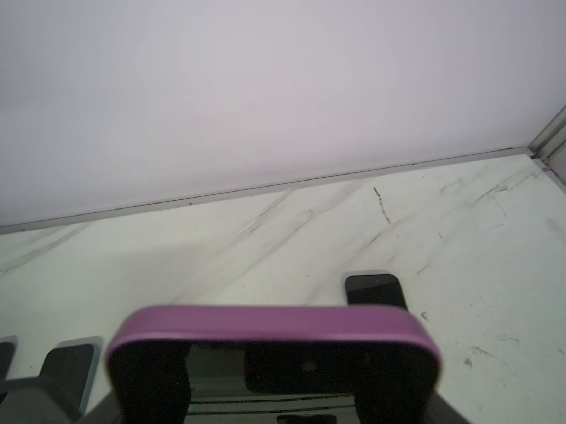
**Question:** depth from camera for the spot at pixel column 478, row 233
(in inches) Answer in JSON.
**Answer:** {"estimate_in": 14.7}

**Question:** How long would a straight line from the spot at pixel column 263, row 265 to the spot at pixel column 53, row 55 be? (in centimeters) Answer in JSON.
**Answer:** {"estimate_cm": 35.8}

